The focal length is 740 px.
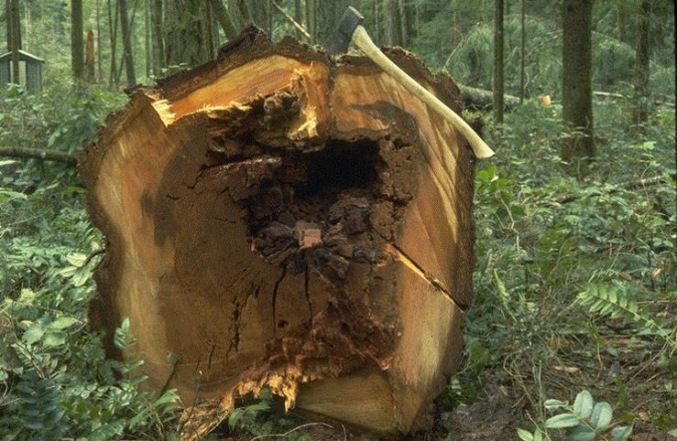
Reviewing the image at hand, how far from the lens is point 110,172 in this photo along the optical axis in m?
2.93

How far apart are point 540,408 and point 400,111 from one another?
1.23 meters

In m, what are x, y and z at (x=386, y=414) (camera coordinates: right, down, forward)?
(0.18, 0.72, 2.72)

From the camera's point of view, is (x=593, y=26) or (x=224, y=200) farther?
(x=593, y=26)

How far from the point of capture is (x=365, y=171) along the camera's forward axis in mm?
2979

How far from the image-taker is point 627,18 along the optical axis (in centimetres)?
1157

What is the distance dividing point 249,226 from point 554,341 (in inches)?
58.9

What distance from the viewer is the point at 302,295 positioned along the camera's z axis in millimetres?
2709

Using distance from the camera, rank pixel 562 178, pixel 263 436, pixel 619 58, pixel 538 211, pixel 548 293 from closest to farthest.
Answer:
1. pixel 263 436
2. pixel 548 293
3. pixel 538 211
4. pixel 562 178
5. pixel 619 58

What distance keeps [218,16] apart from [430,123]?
2921mm

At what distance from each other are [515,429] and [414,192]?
949 millimetres

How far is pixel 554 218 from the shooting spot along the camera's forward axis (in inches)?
173

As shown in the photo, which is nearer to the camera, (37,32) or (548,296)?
(548,296)

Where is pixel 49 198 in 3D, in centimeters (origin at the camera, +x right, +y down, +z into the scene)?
(-206, -15, 527)

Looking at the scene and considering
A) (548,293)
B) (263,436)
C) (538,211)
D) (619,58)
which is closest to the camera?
(263,436)

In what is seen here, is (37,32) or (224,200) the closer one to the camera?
(224,200)

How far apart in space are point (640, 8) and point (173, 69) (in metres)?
6.01

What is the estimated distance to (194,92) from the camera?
9.23 ft

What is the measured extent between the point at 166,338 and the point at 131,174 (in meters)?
0.66

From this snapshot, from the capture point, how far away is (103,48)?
3256 centimetres

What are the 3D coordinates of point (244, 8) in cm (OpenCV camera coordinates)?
(-81, -182, 633)

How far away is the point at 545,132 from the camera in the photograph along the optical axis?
7.91 m

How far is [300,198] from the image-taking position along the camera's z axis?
297 cm
